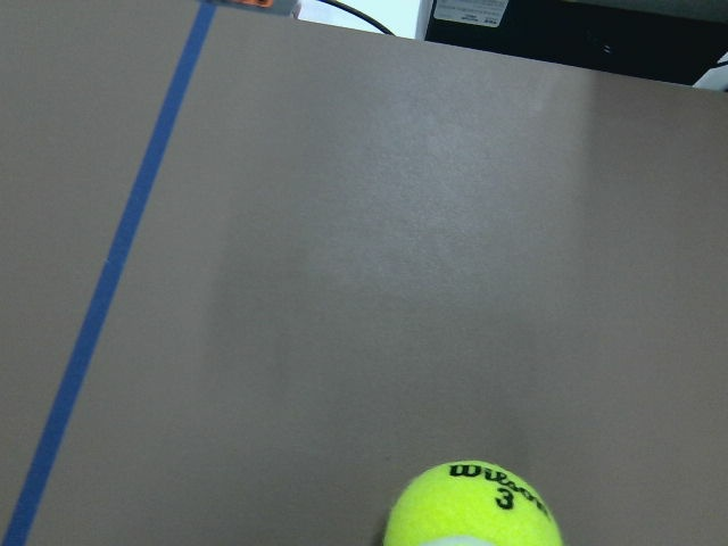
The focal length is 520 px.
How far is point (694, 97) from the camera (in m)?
0.28
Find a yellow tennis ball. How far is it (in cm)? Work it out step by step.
Location: (466, 503)
Edges: (396, 503), (545, 503)
Size in the image = 545 - 396 = 149 px
Physical size ≈ 5.3 cm
Depth = focal length · physical size / size in the image = 520 · 5.3 / 149 = 18.5 cm
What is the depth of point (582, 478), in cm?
22.6
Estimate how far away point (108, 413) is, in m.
0.23
